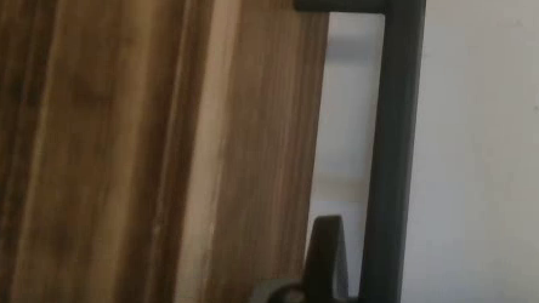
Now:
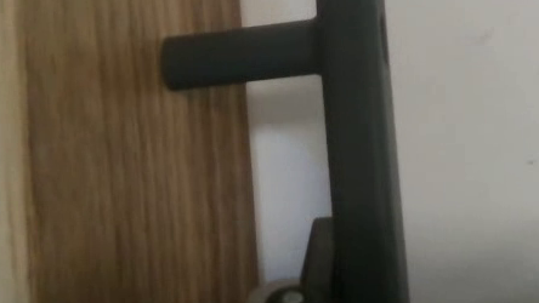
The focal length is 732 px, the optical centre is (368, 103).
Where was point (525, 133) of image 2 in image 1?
[533, 89]
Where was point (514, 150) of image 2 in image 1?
[525, 99]
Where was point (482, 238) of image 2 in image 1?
[495, 153]
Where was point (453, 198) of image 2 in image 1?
[480, 125]
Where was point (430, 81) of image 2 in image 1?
[476, 48]
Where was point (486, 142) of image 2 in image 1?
[507, 91]
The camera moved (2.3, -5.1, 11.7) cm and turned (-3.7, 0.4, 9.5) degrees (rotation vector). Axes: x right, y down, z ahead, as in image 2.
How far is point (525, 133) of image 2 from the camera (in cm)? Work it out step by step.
Same point in image 1: (533, 89)
Lens distortion: small
With the camera's turn undone = (533, 89) rotated by (3.7, -0.4, -9.5) degrees = (520, 15)
Parallax in y = 15 - 133 = -118 px
Pixels from centre = 15 - 103 = -88 px
Depth = (focal length × move down - pixels from centre × move ahead) / parallax = (732 × (-5.1) - (-88) × 11.7) / (-118) = (-3733.2 - (-1029.6)) / (-118) = -2703.6 / (-118) = 22.9 cm
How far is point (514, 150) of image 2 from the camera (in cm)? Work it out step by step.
Same point in image 1: (525, 99)
Lens distortion: small
With the camera's turn undone = (525, 99) rotated by (3.7, -0.4, -9.5) degrees = (514, 26)
Parallax in y = 26 - 150 = -124 px
Pixels from centre = 26 - 103 = -77 px
Depth = (focal length × move down - pixels from centre × move ahead) / parallax = (732 × (-5.1) - (-77) × 11.7) / (-124) = (-3733.2 - (-900.9)) / (-124) = -2832.3 / (-124) = 22.8 cm
